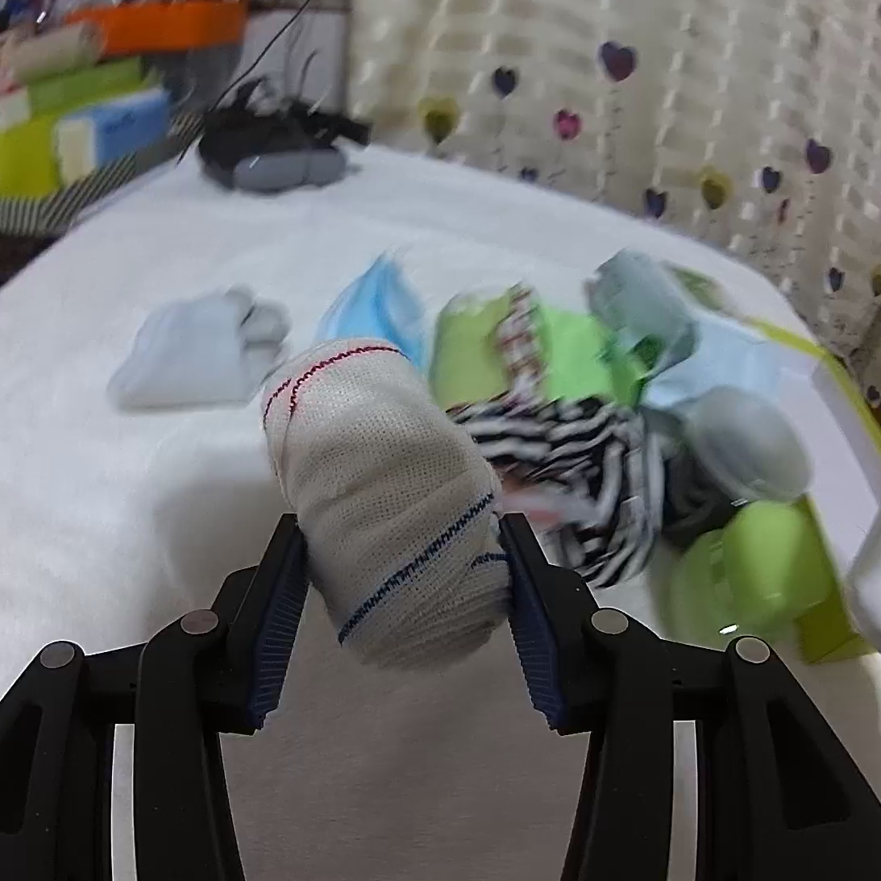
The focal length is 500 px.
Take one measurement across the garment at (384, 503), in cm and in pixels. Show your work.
True size ≈ 4.3 cm
Endpoints: (303, 531), (491, 468)
Size in the image = √((491 - 303)² + (531 - 468)²) = 198 px
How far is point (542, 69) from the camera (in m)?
0.581
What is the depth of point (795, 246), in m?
0.693
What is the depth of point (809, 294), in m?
0.718
